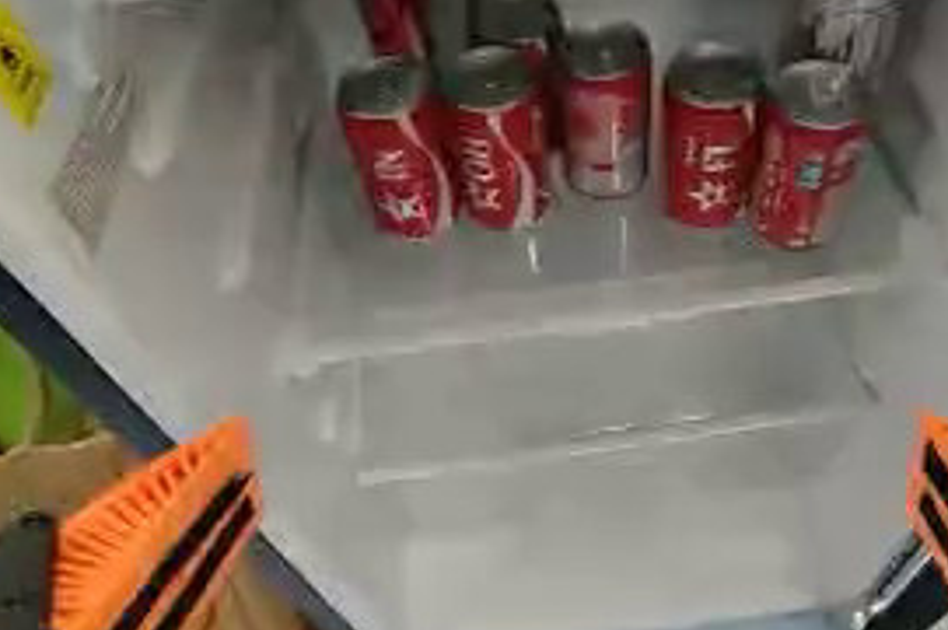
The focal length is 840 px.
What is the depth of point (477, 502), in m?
0.753
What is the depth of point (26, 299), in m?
0.282
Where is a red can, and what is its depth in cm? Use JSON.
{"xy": [390, 113], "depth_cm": 44.8}
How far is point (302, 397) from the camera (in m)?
0.505
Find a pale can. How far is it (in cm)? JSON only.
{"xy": [809, 124], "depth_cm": 43.4}
